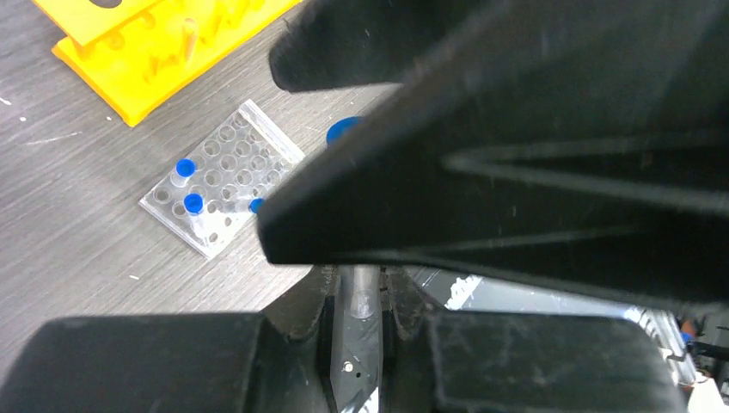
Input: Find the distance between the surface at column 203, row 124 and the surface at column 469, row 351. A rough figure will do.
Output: 37 cm
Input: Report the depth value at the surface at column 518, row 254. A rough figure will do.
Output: 7 cm
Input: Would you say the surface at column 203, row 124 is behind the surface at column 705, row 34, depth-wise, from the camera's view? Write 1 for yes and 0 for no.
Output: 1
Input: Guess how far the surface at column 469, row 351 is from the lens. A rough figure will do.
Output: 3 cm
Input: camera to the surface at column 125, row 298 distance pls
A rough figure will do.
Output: 32 cm
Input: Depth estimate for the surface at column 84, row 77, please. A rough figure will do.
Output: 30 cm
